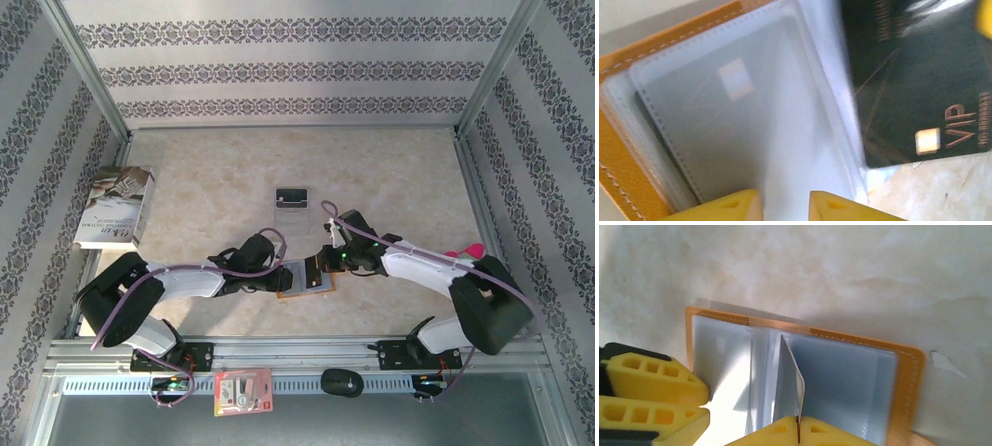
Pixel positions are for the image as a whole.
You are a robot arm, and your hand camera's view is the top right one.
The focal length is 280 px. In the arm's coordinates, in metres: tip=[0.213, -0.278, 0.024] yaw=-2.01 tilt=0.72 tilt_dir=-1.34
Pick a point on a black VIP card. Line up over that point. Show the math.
Black VIP card: at (914, 55)
Going straight down, the gripper lands at: (767, 196)
Gap right in the picture ≈ 0.046 m
Gap up in the picture ≈ 0.051 m
Picture right, in the arm's axes = (cos(yaw), sin(yaw)) = (cos(-2.01), sin(-2.01)) = (-0.425, -0.905)
Picture up, in the arm's axes = (-sin(yaw), cos(yaw)) = (0.905, -0.425)
Move = gap right × picture right + gap up × picture up = 0.046 × (-0.425, -0.905) + 0.051 × (0.905, -0.425) = (0.027, -0.063) m
Goal = tip + move = (0.213, -0.278) + (0.027, -0.063) = (0.240, -0.341) m
Distance to move = √(0.027² + (-0.063)²) = 0.069 m
Lined up before the move (within 0.02 m)? 0.069 ≥ 0.02, so no
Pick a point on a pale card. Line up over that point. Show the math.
Pale card: at (728, 113)
Going straight down, the gripper lands at: (767, 196)
Gap right in the picture ≈ -0.017 m
Gap up in the picture ≈ 0.031 m
Picture right, in the arm's axes = (cos(yaw), sin(yaw)) = (cos(-2.01), sin(-2.01)) = (-0.425, -0.905)
Picture up, in the arm's axes = (-sin(yaw), cos(yaw)) = (0.905, -0.425)
Move = gap right × picture right + gap up × picture up = -0.017 × (-0.425, -0.905) + 0.031 × (0.905, -0.425) = (0.035, 0.002) m
Goal = tip + move = (0.213, -0.278) + (0.035, 0.002) = (0.248, -0.276) m
Distance to move = √(0.035² + 0.002²) = 0.035 m
Lined up before the move (within 0.02 m)? 0.035 ≥ 0.02, so no
